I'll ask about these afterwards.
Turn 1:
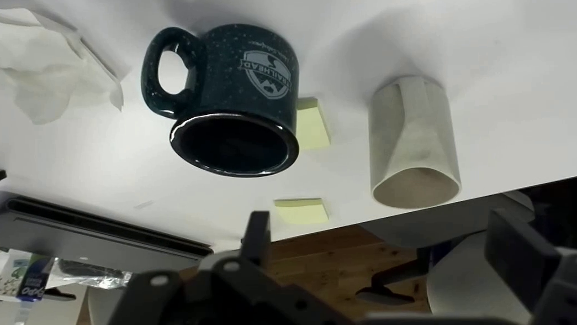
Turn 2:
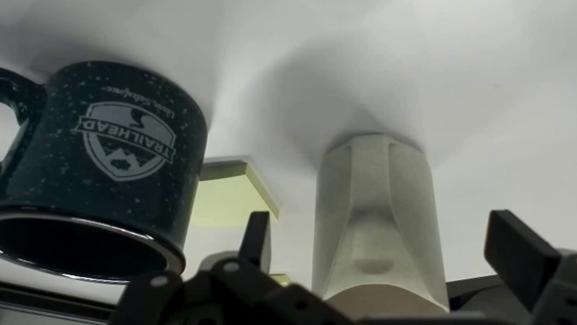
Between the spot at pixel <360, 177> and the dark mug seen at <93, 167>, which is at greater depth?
spot at pixel <360, 177>

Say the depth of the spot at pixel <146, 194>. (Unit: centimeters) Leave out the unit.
19

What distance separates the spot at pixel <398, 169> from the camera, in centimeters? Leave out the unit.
24

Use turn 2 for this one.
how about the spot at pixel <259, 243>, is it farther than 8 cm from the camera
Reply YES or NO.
YES.

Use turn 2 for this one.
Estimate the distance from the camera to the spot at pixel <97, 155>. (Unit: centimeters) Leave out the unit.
19

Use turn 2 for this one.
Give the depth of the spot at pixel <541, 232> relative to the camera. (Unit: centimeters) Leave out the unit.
36

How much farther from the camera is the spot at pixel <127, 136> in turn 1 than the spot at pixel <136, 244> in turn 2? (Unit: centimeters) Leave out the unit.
26

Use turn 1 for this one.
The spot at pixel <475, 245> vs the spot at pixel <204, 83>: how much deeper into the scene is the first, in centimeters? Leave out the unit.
106

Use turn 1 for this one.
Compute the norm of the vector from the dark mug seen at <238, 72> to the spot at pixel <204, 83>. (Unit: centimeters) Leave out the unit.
3

